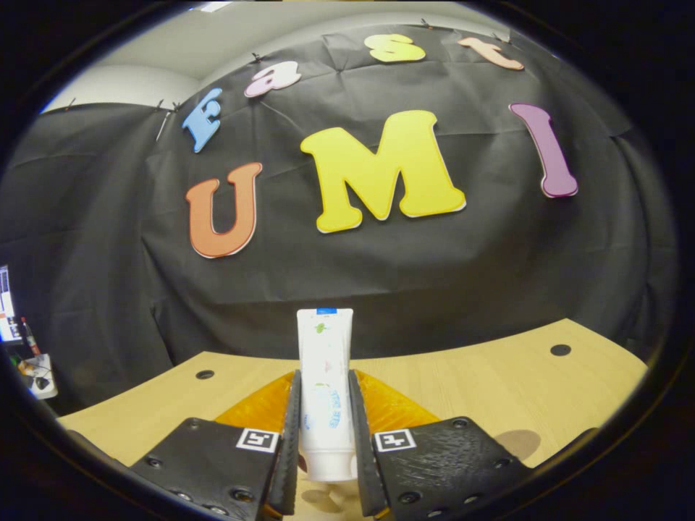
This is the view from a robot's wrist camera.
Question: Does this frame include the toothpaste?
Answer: yes

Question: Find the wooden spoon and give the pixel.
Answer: not in the image

